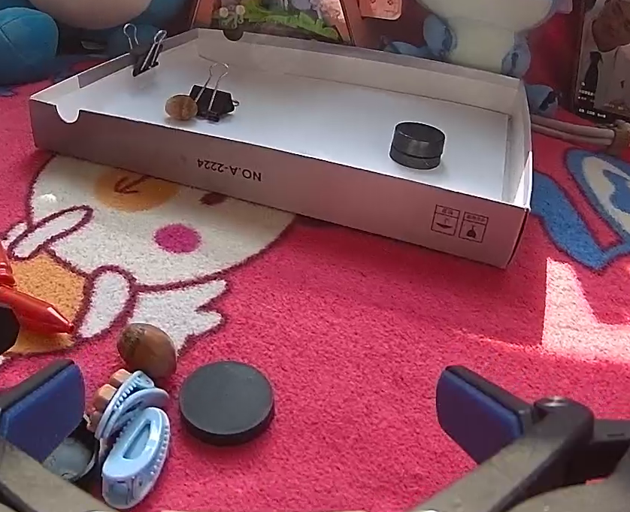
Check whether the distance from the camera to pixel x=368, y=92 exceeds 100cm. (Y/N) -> N
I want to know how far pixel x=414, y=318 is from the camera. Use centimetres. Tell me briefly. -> About 23.7cm from the camera.
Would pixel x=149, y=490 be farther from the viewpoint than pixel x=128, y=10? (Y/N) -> N
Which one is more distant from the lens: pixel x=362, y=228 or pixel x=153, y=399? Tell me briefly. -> Farther: pixel x=362, y=228
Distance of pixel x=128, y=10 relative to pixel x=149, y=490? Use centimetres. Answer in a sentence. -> My estimate is 46.4cm.
